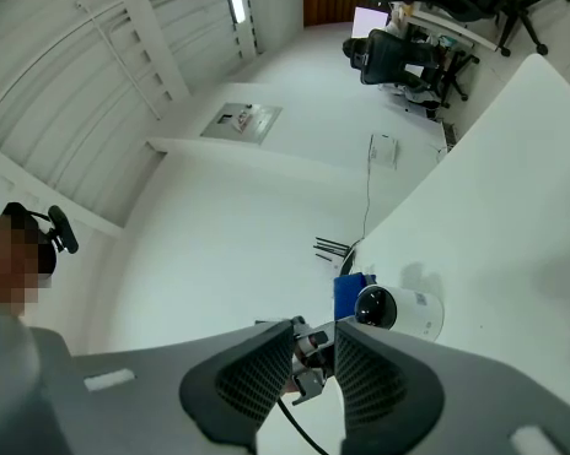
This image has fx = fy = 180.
**Question:** Say which is more distant from the camera: the point at (202, 124) or the point at (452, 331).
[A] the point at (452, 331)
[B] the point at (202, 124)
**Answer:** B

**Question:** In this picture, how far from the camera is the point at (277, 190)?
[A] 0.55 metres
[B] 0.88 metres
[C] 0.34 metres
[D] 1.41 metres
**Answer:** D

**Question:** Where along the depth axis is the point at (268, 117), counting from the camera?
[A] 0.50 metres
[B] 0.84 metres
[C] 1.42 metres
[D] 0.29 metres
**Answer:** C

